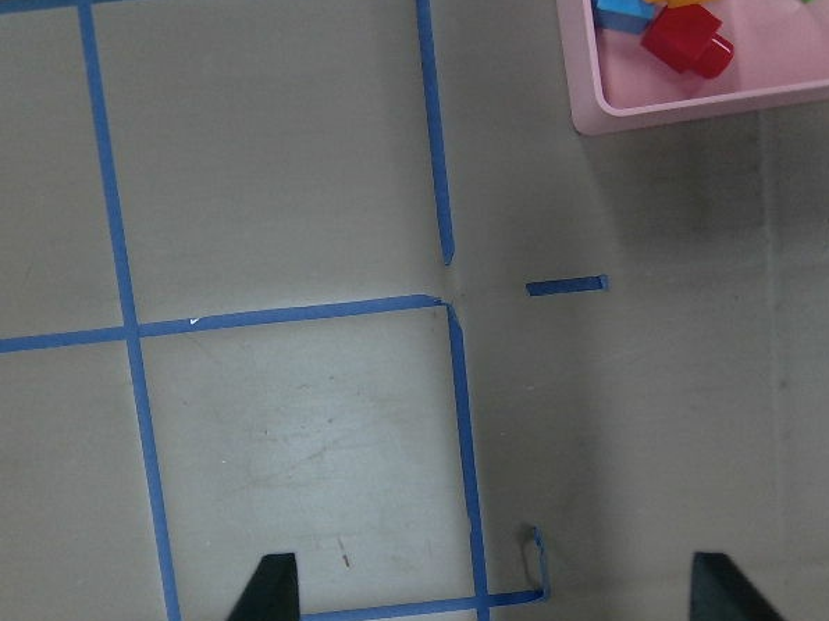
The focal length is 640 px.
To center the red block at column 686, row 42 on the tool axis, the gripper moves 14.7 centimeters right and 22.2 centimeters up.
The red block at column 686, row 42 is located 40.7 centimeters from the end effector's fingertips.
